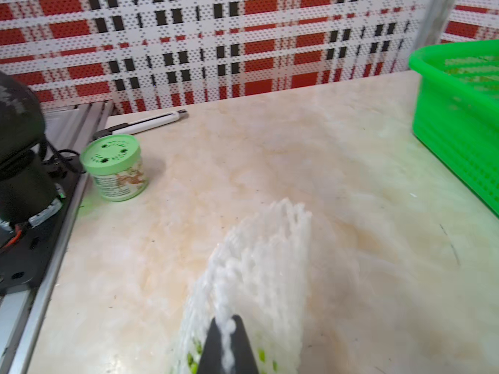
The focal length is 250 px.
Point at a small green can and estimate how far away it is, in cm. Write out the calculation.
Position in the image: (112, 161)
Opposite edges: (102, 137), (132, 197)
Apparent span = sqrt((132 - 102)^2 + (197 - 137)^2) = 67 px
Physical span: about 8.2 cm
Depth = focal length * physical span / apparent span = 250 * 8.2 / 67 = 30.6 cm
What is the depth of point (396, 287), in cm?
21.1
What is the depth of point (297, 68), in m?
0.577
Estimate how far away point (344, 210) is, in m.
0.275
